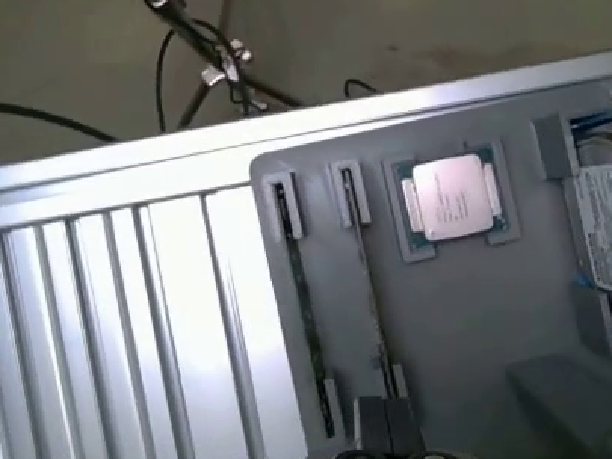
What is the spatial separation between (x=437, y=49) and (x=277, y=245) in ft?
3.13

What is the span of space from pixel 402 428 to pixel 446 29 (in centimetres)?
115.3

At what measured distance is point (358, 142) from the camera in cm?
32.6

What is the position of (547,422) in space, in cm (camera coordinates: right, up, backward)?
(11.1, -8.9, -27.4)

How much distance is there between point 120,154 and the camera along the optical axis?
339mm

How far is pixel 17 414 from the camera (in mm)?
345

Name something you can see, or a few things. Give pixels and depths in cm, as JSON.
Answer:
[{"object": "processor chip", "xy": [454, 198], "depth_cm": 31.2}, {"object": "grey tray", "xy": [485, 319], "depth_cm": 32.8}, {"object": "strip", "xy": [370, 290], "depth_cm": 32.4}]

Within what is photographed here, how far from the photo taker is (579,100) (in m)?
0.32

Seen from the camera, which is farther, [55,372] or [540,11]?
[540,11]

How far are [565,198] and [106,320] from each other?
0.26 metres

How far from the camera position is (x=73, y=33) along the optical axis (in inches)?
46.81

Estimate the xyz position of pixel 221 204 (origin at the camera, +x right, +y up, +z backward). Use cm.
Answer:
(-4.7, 1.4, -33.9)

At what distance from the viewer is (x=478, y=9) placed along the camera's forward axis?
3.796 ft

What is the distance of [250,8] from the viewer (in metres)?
1.17

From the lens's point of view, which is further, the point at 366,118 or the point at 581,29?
the point at 581,29

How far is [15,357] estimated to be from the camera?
0.34 metres

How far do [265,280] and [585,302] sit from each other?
17.3 cm

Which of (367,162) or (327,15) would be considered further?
(327,15)
